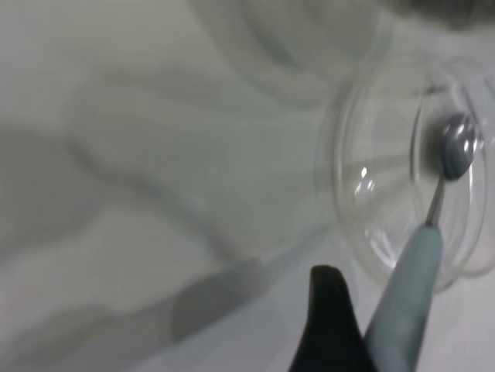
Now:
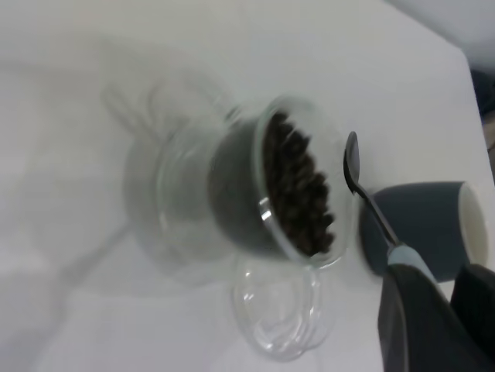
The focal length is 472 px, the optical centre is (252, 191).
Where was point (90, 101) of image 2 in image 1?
out of view
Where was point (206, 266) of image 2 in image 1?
[317, 71]
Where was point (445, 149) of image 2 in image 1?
out of view
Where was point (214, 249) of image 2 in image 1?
[330, 43]
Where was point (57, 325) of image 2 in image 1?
[31, 114]
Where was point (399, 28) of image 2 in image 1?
out of view
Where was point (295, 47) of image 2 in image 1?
out of view
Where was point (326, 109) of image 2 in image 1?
out of view
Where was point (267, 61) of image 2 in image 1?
out of view
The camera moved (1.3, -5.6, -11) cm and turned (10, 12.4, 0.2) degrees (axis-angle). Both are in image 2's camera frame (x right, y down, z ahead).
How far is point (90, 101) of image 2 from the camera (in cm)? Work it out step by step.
Match in image 1: out of view, so can't triangulate
Depth by eye: about 23.8 cm
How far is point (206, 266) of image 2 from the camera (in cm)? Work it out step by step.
Match in image 1: (317, 71)
Lens distortion: small
With the camera's turn undone = (317, 71) rotated by (-10, -12.4, -0.2) degrees = (213, 157)
Shift in y = 157 - 266 = -109 px
Pixels from centre = 157 - 191 = -34 px
Depth = (focal length * move down - pixels from centre * move ahead) / shift = (472 * (-5.6) - (-34) * (-11)) / (-109) = (-2643.2 - 374) / (-109) = -3017.2 / (-109) = 27.7 cm
